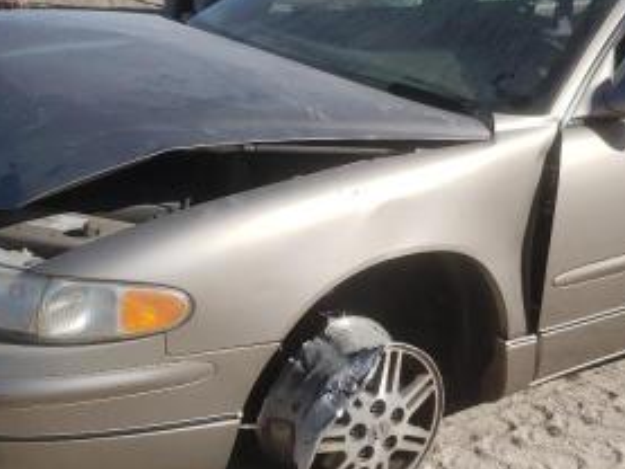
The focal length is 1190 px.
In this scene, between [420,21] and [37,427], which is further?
[420,21]

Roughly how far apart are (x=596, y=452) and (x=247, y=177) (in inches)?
55.2

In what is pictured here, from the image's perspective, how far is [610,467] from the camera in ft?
11.4

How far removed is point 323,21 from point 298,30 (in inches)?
3.5

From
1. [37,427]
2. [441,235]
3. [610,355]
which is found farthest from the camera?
[610,355]

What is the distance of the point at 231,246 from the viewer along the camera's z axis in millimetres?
2747

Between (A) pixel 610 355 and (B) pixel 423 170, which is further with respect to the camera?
(A) pixel 610 355

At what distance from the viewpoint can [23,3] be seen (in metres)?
16.4

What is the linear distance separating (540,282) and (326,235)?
78 centimetres

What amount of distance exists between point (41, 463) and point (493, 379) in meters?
1.34

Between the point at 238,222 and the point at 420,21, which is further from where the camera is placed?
the point at 420,21

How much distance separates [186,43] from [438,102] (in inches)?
33.4

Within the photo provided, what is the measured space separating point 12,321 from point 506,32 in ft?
5.88

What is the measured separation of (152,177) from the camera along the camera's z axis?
3.15 m

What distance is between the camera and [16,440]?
264 centimetres

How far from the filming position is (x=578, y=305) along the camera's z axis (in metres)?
3.48

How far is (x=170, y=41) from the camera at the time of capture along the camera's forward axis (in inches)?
146

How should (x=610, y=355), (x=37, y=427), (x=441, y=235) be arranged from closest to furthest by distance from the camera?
(x=37, y=427), (x=441, y=235), (x=610, y=355)

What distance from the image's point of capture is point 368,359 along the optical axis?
3.00 m

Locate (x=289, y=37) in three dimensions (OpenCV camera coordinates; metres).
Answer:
(-0.07, -0.66, 3.96)

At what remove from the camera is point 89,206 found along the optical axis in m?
3.03

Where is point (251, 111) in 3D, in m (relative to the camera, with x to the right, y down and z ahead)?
(-0.15, -0.31, 2.99)

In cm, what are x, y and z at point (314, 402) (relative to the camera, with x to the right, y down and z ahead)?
(1, 42, 294)
